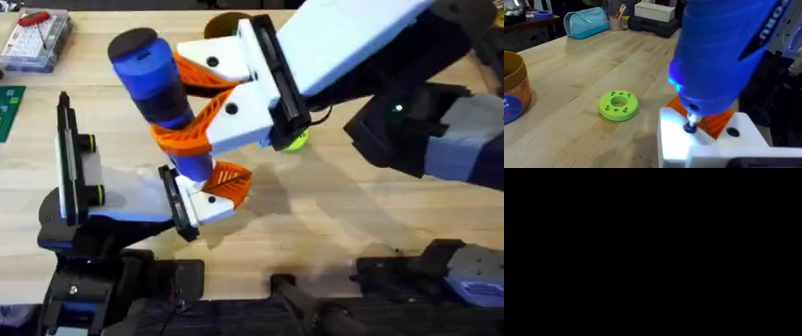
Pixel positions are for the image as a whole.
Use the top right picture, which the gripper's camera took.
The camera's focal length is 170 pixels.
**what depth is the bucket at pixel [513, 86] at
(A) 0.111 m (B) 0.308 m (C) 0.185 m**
B

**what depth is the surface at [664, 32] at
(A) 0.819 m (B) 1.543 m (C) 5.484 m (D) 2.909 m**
A

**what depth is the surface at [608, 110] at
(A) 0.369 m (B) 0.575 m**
A

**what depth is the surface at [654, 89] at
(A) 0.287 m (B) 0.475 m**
B

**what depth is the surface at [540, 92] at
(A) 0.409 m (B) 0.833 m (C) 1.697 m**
A

